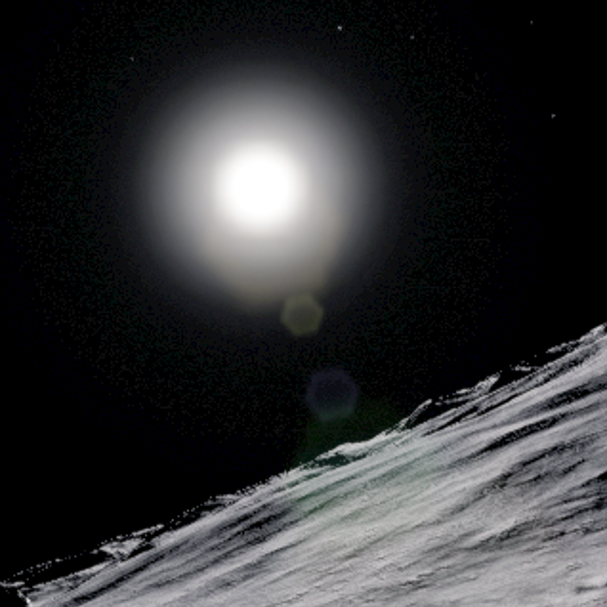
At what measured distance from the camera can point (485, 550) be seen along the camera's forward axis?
3202cm

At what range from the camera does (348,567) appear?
4163 cm

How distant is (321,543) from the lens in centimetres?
5863

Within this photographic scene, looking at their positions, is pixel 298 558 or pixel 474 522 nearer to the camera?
pixel 474 522

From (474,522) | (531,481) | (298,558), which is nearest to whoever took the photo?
(474,522)

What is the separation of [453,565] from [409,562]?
5017 mm

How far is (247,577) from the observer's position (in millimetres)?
57287

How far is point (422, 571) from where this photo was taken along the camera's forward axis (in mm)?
32720

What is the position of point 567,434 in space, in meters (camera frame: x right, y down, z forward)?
(25.08, 12.81, 56.41)

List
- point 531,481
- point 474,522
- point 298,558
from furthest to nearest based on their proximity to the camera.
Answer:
1. point 298,558
2. point 531,481
3. point 474,522

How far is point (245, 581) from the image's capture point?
55.4 metres

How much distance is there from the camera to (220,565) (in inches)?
2978

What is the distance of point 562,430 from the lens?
60.2 meters

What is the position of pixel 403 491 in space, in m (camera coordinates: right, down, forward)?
(11.49, 21.94, 67.75)

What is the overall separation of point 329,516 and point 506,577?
5121cm

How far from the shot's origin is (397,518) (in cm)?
5271

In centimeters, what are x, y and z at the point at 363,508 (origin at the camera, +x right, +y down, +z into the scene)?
(704, 2428, 6877)

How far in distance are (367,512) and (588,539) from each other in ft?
131

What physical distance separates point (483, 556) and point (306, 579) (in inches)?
684

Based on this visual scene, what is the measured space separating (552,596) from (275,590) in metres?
26.9

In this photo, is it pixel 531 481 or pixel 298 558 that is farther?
pixel 298 558

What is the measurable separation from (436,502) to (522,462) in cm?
829
